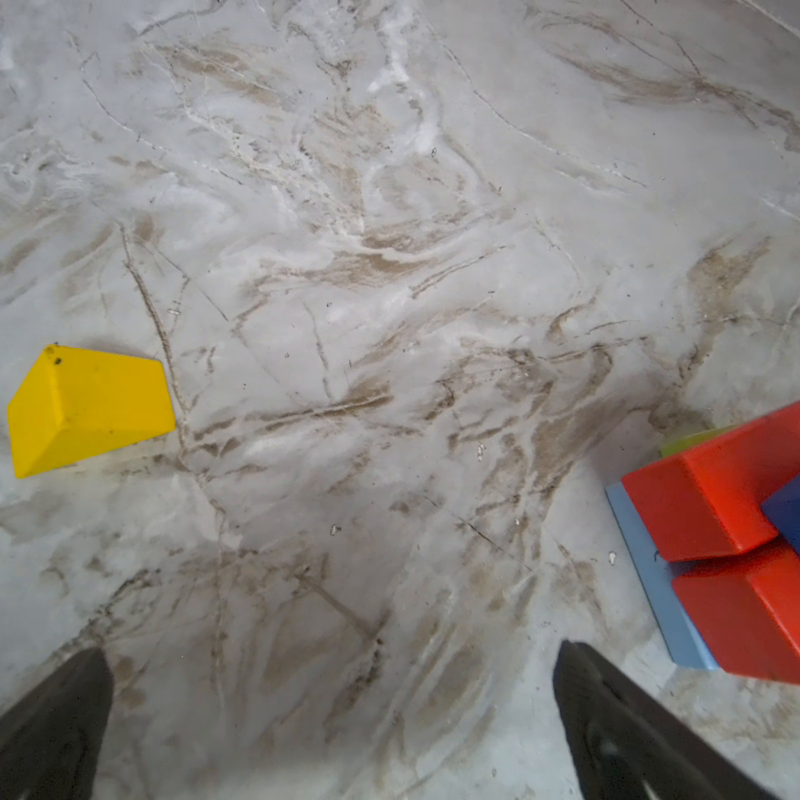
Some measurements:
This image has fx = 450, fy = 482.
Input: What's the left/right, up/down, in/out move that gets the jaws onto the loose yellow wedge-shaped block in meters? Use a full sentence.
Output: Travel 0.080 m to the left, 0.024 m up and 0.075 m forward.
